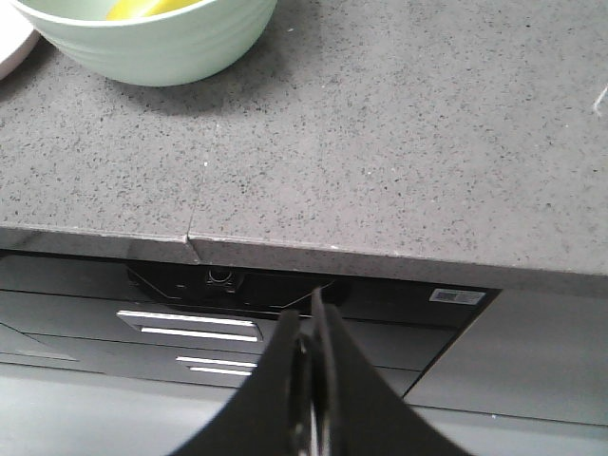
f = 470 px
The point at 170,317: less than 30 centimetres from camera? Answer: no
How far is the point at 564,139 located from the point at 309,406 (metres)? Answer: Around 0.301 metres.
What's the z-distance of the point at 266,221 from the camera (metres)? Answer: Maybe 0.302 metres.
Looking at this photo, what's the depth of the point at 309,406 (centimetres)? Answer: I'd estimate 9.5 centimetres.
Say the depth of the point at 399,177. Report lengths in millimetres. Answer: About 313 millimetres from the camera.
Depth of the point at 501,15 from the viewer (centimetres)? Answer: 38.3 centimetres or so.
